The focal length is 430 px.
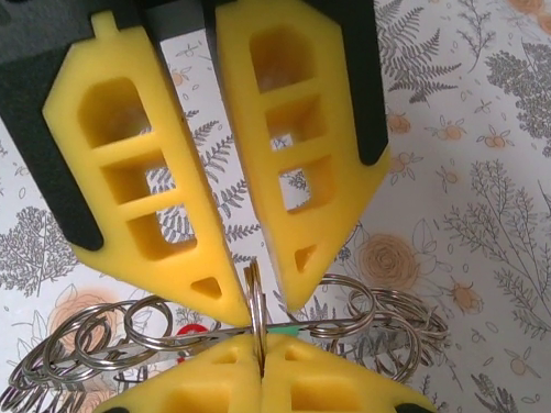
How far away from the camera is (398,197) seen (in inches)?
12.35

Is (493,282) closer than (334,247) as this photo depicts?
No

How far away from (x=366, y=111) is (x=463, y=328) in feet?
0.798

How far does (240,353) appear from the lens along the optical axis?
0.082 meters

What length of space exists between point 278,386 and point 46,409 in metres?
0.217

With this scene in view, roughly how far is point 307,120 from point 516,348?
262 millimetres

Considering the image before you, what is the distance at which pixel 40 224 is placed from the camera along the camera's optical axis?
272 millimetres

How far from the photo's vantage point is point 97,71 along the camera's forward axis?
0.220ft

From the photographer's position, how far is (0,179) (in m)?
0.282

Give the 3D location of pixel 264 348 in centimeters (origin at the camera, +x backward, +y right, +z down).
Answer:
(-8.3, -0.2, 2.7)

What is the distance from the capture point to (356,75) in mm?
76

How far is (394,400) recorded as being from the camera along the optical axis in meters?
0.066

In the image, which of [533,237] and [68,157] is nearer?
[68,157]

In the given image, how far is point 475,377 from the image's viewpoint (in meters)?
0.266

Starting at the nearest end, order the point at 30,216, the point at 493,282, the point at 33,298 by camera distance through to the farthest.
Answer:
1. the point at 33,298
2. the point at 30,216
3. the point at 493,282

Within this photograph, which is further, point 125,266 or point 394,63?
point 394,63

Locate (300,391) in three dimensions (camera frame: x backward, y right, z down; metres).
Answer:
(-0.072, 0.004, 0.031)

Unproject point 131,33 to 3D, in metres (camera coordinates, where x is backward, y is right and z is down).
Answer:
(-0.066, -0.023, -0.028)

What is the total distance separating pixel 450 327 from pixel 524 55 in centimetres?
27.0

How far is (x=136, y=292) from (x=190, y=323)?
0.039 metres

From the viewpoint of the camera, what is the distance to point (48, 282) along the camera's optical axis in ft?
0.845

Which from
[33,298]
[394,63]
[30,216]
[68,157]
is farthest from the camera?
[394,63]

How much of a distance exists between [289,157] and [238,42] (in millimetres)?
22
